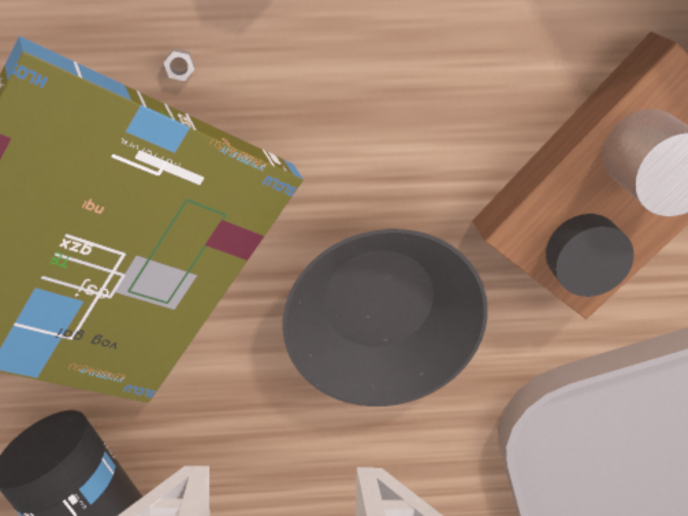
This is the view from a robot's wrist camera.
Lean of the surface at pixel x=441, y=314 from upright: 43°
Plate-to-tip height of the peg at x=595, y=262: 1.2 centimeters
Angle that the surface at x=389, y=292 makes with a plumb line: 90°
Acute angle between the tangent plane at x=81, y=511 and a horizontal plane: 27°
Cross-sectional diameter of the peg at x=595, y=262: 3.0 centimeters
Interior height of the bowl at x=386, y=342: 1.9 centimeters
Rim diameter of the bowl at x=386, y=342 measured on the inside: 8.0 centimeters
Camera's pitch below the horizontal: 63°
